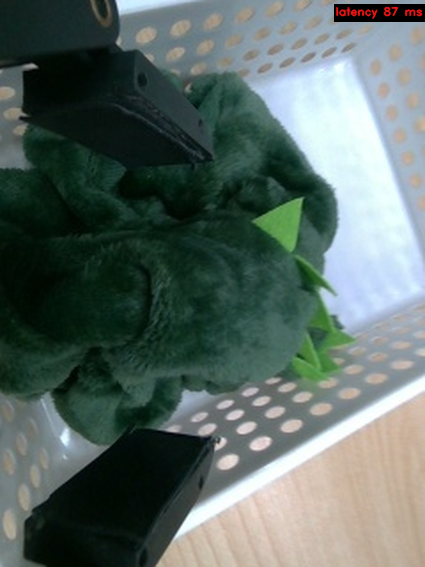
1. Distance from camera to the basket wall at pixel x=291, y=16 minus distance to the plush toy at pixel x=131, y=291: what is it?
0.062 metres.
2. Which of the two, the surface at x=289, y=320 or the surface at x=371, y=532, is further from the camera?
The surface at x=371, y=532.
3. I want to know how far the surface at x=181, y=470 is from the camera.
0.087 metres.
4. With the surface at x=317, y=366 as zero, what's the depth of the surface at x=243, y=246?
-0.052 metres.
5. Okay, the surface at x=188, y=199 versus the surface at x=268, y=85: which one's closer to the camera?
The surface at x=188, y=199.
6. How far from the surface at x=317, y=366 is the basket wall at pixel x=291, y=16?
0.155 metres.
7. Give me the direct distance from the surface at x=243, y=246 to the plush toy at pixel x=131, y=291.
0.041 metres.
